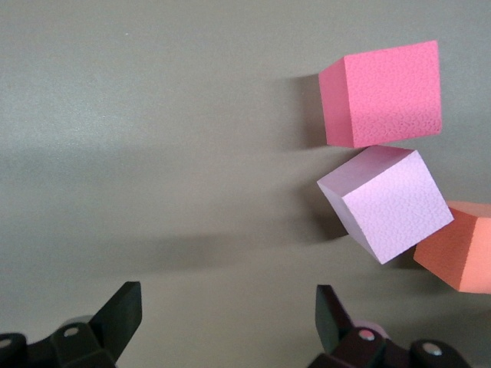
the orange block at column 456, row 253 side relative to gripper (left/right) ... right
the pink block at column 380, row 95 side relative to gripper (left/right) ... right
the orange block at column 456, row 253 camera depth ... 22.9 cm
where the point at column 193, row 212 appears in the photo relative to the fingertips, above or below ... above
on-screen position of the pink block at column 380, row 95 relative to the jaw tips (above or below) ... above
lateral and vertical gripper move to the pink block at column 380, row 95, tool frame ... right 9.6 cm, up 11.9 cm
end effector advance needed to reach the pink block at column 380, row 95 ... 3.8 cm
